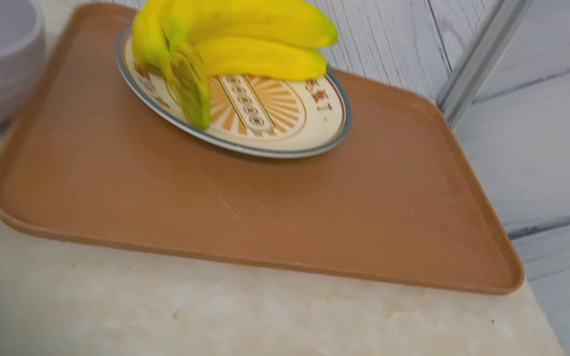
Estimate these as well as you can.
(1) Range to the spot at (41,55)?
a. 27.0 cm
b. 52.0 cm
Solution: a
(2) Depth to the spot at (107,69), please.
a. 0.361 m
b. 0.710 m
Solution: a
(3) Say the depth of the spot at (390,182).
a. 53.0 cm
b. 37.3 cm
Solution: b
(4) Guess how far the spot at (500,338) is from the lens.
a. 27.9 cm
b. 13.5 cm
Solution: a
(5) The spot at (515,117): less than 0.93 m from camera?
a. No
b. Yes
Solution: b
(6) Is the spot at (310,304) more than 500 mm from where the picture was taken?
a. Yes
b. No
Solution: b
